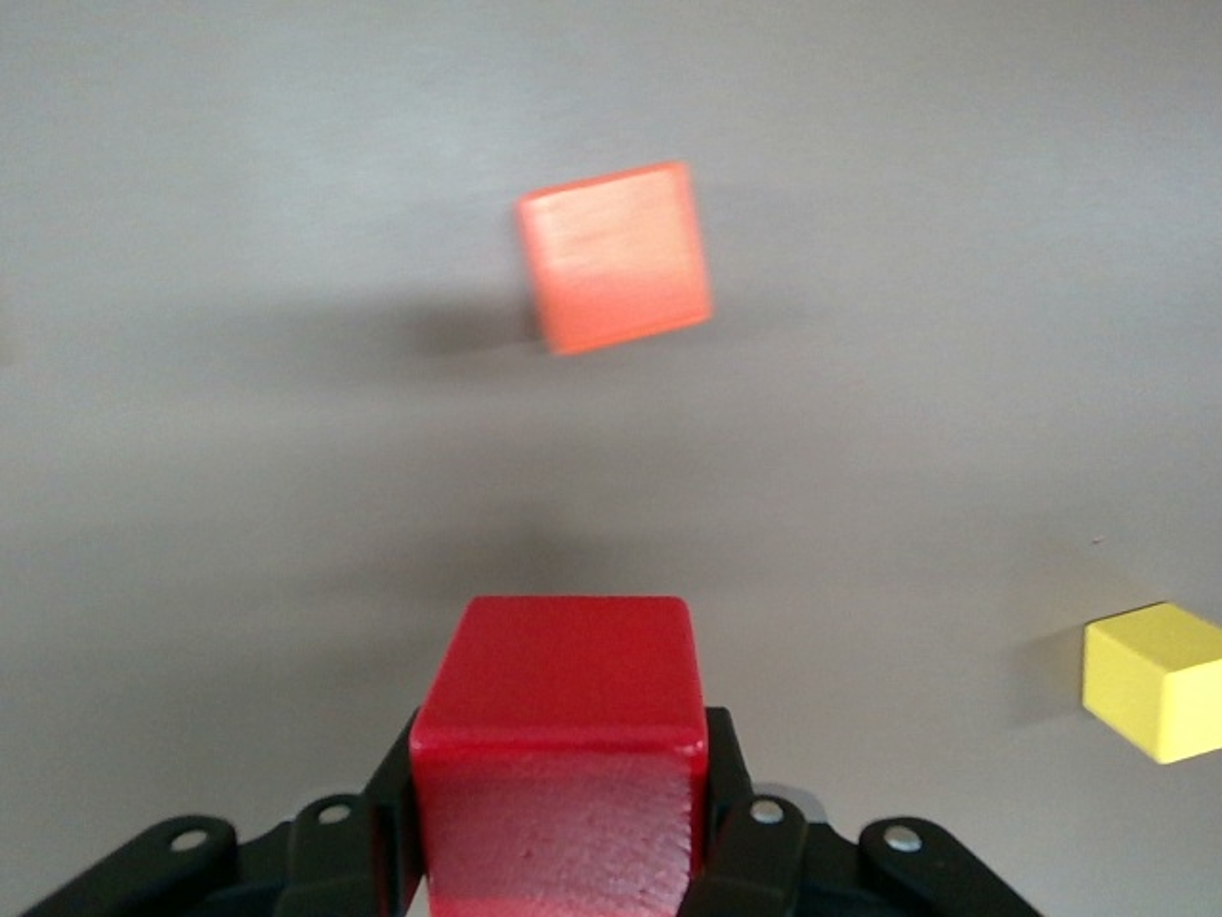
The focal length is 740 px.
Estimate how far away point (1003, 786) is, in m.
0.39
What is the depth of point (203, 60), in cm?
23.3
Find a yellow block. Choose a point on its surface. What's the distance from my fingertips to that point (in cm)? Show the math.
Where the fingertips would meet: at (570, 746), depth ≈ 16.4 cm
Yellow block: at (1158, 681), depth ≈ 32.8 cm
Ahead = object depth − fingertip depth = 32.8 − 16.4 = 16.4 cm
Right of the fingertips ≈ 25.2 cm
Down from the fingertips ≈ 3.4 cm
Distance = √(ahead² + right² + down²) = √(16.4² + 25.2² + 3.4²) = 30.3 cm
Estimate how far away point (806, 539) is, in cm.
32.4
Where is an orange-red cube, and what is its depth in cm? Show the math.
Pixel: (615, 255)
Edge pixels: (528, 277), (701, 241)
Span in the image = √((701 − 528)² + (277 − 241)²) = 177 px
Actual span ≈ 5.7 cm
Distance from the camera = focal length × actual span / span in the image = 740 × 5.7 / 177 = 23.8 cm
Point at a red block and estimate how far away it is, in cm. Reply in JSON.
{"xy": [560, 736], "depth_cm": 12.3}
